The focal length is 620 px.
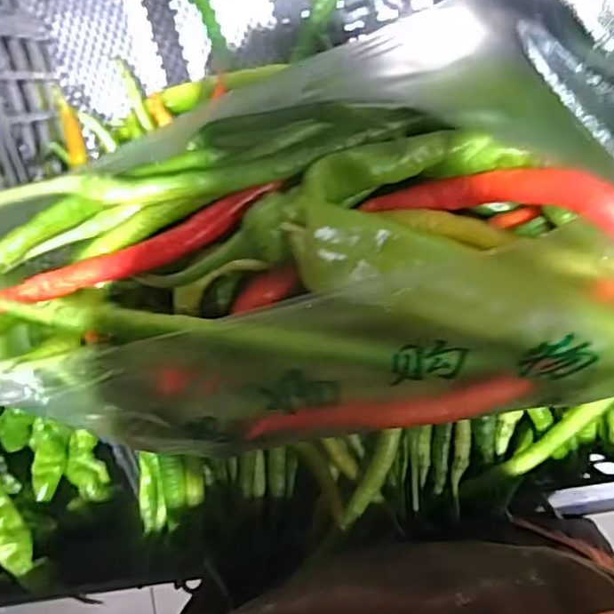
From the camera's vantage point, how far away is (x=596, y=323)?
0.263 metres

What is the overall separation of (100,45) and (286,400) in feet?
1.094

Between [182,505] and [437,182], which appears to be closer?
[437,182]

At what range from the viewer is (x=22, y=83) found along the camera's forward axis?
0.413 metres

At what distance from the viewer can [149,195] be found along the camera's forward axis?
10.17 inches

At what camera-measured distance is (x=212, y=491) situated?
17.37 inches

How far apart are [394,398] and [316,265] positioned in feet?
0.299

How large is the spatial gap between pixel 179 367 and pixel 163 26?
11.26 inches

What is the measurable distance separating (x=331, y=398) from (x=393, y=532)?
188 mm

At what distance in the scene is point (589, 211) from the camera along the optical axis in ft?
0.819

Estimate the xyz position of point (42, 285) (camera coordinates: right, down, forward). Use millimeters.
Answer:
(-114, -7, 284)

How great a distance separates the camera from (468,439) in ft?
1.345

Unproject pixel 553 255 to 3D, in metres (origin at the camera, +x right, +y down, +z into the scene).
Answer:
(0.107, -0.020, 0.264)

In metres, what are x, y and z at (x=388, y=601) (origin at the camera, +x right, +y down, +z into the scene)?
(0.041, 0.145, 0.290)

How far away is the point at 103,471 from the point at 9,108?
29.5cm

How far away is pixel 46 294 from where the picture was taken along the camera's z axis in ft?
0.934

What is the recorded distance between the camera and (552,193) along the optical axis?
0.842 feet

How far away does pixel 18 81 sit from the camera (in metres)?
0.407

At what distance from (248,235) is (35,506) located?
1.197ft
